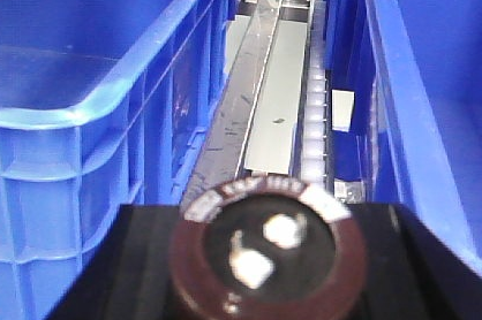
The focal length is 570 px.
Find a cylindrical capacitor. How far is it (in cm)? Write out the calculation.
Position in the image: (269, 252)
Edge pixels: (172, 280), (363, 280)
Apparent span = 363 - 172 = 191 px
Real span ≈ 2.7 cm
Depth = focal length * real span / apparent span = 570 * 2.7 / 191 = 8.1 cm
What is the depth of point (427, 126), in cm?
25.0
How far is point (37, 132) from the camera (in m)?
0.234
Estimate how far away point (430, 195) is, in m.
0.208
